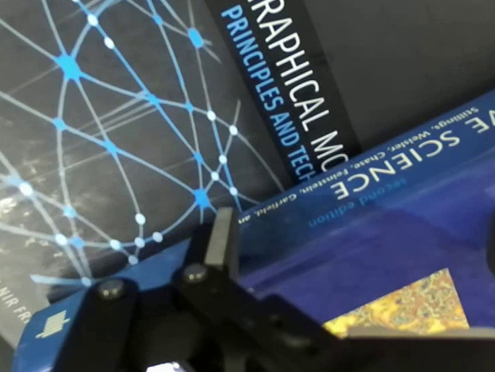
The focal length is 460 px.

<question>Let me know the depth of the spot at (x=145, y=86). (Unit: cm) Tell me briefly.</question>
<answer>The depth is 16.3 cm.</answer>
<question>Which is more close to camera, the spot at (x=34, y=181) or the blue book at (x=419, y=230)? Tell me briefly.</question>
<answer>the blue book at (x=419, y=230)</answer>
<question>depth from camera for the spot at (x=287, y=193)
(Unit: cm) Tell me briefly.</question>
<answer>17.2 cm, roughly.</answer>
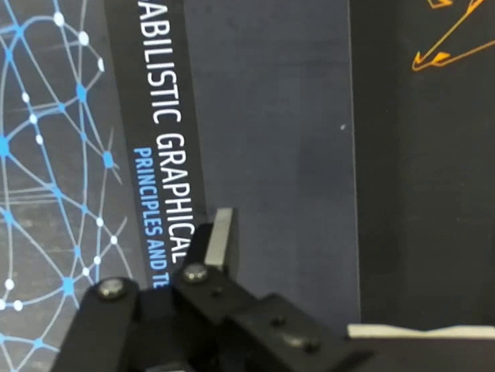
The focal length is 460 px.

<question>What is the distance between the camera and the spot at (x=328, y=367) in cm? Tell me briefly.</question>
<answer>Maybe 7.9 cm.</answer>
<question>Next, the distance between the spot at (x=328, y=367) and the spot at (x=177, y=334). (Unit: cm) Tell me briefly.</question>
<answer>My estimate is 4.6 cm.</answer>
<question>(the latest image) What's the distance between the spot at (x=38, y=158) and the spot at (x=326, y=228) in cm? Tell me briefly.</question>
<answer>Estimated: 12.6 cm.</answer>
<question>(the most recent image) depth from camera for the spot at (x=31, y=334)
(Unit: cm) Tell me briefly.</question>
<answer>I'd estimate 21.9 cm.</answer>
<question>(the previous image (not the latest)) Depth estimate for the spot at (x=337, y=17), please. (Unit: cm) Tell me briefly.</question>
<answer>I'd estimate 15.6 cm.</answer>
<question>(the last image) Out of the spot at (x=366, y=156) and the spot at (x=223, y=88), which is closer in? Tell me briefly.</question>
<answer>The spot at (x=223, y=88) is in front.</answer>
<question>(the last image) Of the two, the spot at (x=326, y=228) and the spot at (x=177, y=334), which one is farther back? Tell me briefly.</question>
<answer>My answer is the spot at (x=326, y=228).</answer>
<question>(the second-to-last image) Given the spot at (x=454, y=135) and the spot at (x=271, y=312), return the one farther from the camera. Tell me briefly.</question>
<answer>The spot at (x=454, y=135) is farther.</answer>
